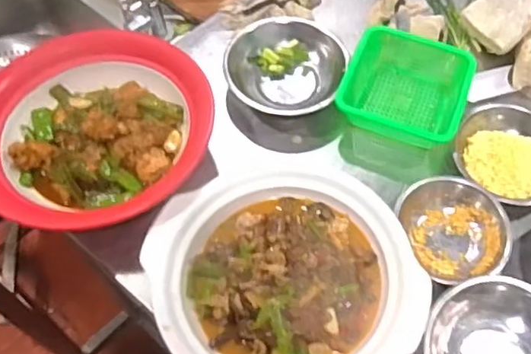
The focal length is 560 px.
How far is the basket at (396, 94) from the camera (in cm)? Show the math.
Opposite edges: (347, 67), (466, 106)
Real span: about 18.7 cm
Apparent span = sqrt((466 - 347)^2 + (106 - 67)^2) = 125 px
Distance = focal length * real span / apparent span = 560 * 18.7 / 125 = 83.8 cm
